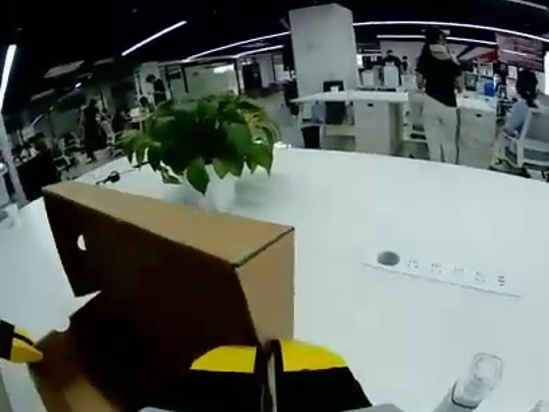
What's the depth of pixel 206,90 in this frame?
5.65 metres
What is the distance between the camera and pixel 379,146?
2.92 metres
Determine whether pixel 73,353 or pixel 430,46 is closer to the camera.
pixel 73,353
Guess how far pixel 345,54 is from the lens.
4.76 metres
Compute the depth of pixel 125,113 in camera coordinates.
5.26 metres
